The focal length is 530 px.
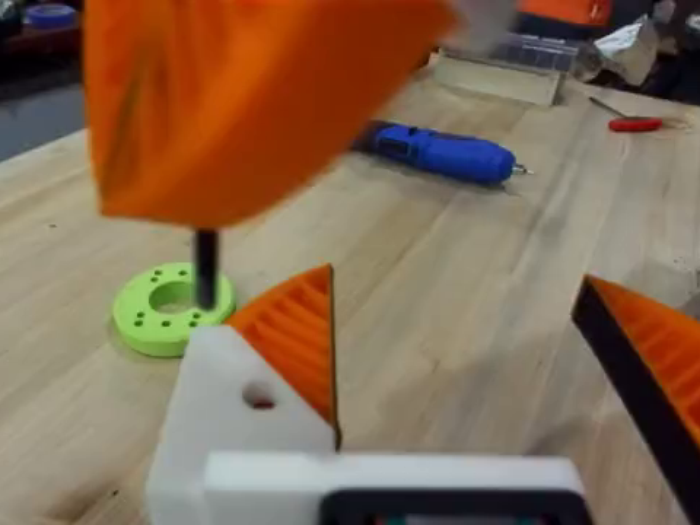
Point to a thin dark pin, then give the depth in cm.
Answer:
(207, 266), 10.4 cm

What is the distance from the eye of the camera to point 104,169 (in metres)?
0.09

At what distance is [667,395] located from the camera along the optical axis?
133 millimetres

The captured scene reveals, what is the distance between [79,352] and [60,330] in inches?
1.20

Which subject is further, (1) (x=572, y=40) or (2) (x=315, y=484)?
(1) (x=572, y=40)

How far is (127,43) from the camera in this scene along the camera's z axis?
85 mm

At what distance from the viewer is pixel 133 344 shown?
14.42 inches

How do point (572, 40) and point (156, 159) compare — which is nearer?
point (156, 159)

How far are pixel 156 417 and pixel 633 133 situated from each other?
71.3 cm

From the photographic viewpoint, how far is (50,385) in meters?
0.35

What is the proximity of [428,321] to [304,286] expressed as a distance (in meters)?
0.25

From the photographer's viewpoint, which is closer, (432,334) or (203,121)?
(203,121)

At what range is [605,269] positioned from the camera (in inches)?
19.23

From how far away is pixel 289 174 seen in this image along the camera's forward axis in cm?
7.1

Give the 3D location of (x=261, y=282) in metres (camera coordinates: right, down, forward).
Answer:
(-0.075, 0.017, 0.446)

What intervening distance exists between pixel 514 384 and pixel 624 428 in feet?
0.23

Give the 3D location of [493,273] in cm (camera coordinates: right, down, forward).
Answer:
(12.7, 1.0, 47.4)

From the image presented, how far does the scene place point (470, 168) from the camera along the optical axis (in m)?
0.58
